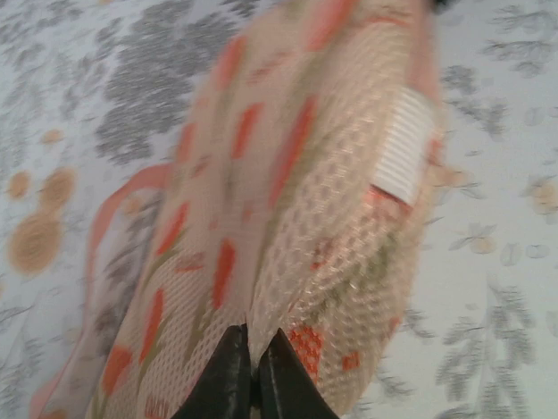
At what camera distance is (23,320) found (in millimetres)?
239

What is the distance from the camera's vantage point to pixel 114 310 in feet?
0.749

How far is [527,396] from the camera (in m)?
0.175

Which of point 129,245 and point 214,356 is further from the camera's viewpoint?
point 129,245

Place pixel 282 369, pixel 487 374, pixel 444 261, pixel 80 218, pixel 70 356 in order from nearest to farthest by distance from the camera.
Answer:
pixel 282 369 < pixel 487 374 < pixel 444 261 < pixel 70 356 < pixel 80 218

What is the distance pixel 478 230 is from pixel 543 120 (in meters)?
0.072

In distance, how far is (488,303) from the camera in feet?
0.623

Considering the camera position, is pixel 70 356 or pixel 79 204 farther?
pixel 79 204

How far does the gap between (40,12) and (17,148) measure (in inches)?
6.14

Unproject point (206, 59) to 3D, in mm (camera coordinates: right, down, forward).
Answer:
(-54, -112, 283)

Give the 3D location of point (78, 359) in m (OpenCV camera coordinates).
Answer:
(-0.121, 0.090, 0.222)

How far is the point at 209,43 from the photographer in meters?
0.289

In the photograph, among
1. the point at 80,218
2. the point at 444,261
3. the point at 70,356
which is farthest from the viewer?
the point at 80,218

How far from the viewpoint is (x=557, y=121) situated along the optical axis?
214 mm

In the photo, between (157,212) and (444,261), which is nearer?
(444,261)

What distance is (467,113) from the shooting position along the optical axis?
0.225 metres

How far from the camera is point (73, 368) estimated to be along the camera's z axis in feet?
0.723

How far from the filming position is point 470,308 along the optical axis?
0.191 meters

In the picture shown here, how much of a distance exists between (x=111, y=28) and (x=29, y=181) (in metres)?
0.150

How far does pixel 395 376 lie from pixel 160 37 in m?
0.290

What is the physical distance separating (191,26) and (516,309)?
0.285 metres

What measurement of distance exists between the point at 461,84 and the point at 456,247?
99mm

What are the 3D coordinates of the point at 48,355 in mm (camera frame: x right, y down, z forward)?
(-143, 90, 227)
